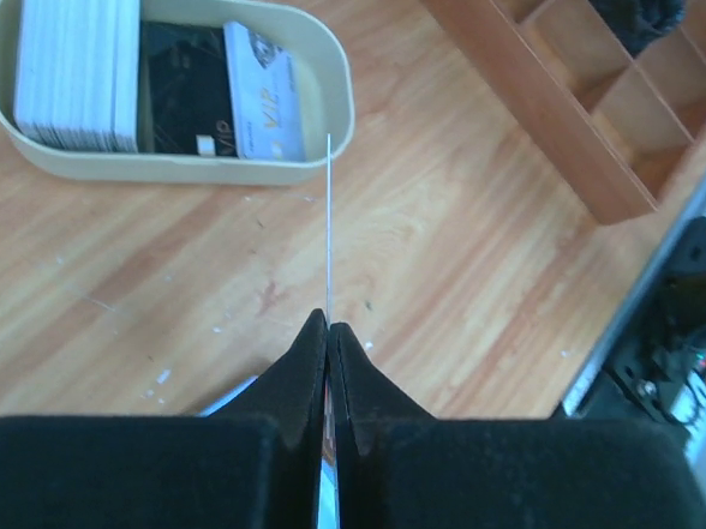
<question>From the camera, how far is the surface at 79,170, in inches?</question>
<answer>10.3in</answer>
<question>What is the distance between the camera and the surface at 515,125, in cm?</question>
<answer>42.7cm</answer>
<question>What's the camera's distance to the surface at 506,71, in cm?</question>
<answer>40.3cm</answer>
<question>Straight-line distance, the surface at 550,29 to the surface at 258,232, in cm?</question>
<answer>31.3cm</answer>
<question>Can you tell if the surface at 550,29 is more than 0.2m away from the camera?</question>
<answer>Yes</answer>
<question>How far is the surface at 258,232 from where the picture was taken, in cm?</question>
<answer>31.9cm</answer>
